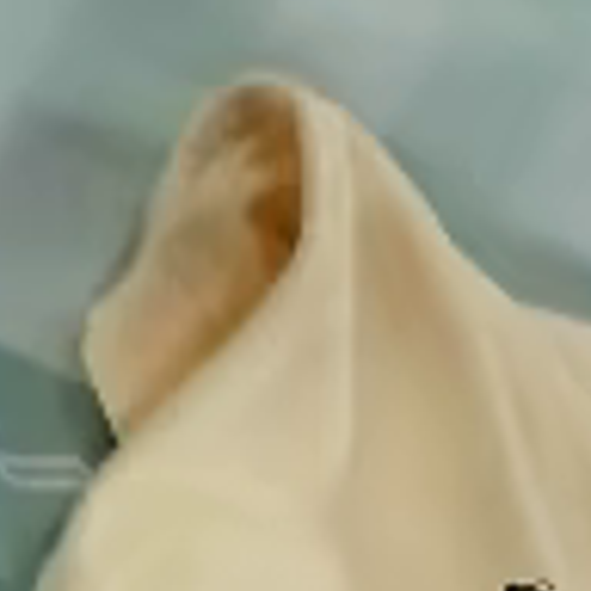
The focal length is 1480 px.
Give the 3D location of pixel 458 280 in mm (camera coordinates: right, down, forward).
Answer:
(36, -3, 331)

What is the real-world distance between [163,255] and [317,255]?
0.110 ft

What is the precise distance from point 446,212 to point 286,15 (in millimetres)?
61

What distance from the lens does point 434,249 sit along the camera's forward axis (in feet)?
1.058

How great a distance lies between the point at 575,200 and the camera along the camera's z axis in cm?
35.1

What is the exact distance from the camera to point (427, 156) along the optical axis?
32.3 cm

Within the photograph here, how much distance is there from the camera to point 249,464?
30.1cm

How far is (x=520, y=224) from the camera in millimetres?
342

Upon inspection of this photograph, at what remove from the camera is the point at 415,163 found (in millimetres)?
321

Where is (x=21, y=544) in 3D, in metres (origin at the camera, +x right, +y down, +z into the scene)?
(-0.053, 0.048, 0.280)

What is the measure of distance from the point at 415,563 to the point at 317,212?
8.9 centimetres

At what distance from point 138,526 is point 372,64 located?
0.106 meters

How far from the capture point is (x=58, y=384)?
27.9cm

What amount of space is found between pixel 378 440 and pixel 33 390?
0.279 ft

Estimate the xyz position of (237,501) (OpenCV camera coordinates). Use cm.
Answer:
(-1.2, 4.2, 30.1)

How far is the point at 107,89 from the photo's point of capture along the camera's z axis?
0.907 ft

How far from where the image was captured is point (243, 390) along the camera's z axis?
29.5cm

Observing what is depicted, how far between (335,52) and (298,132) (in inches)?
0.85
